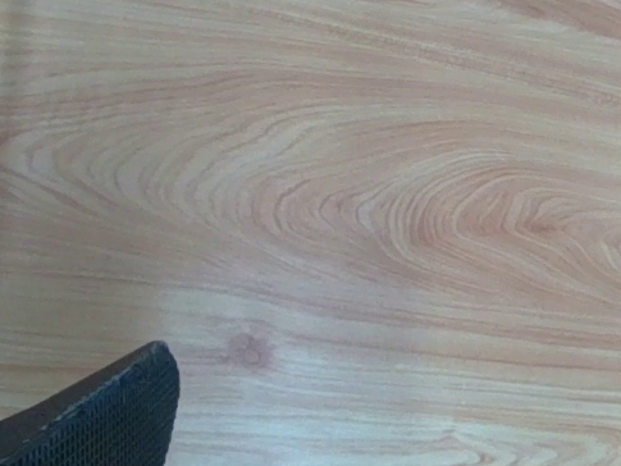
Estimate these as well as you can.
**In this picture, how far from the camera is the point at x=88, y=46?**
~268 millimeters

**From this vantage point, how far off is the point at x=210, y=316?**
~275 millimeters

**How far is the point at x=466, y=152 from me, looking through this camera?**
~315 millimeters

